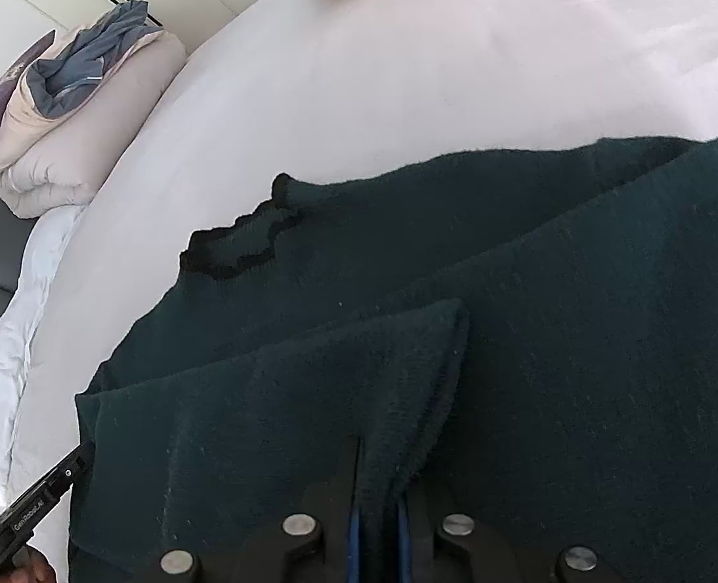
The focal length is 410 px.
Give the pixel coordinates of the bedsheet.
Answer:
(701,51)

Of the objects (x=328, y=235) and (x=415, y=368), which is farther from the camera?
(x=328, y=235)

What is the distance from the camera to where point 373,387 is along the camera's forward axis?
0.12m

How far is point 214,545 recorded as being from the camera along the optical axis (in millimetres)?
136

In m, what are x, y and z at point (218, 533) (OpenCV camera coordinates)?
(-0.060, 0.098, 0.137)

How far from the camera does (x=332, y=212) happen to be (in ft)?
0.65

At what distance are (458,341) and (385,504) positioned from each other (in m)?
0.05

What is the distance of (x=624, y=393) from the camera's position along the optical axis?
0.289 feet

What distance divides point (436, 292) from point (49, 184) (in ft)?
4.21

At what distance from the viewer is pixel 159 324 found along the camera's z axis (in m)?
0.26

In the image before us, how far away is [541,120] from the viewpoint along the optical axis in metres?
0.16

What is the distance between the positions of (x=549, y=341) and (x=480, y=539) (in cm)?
6.1

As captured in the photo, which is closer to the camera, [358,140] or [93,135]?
[358,140]

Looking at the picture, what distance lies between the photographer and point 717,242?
0.08 meters

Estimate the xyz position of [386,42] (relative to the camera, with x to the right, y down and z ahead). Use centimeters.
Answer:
(2.0, -20.9, 29.0)

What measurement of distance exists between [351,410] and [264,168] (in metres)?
0.23

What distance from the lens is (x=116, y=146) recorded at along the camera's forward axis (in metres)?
0.95

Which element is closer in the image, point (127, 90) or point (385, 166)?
point (385, 166)
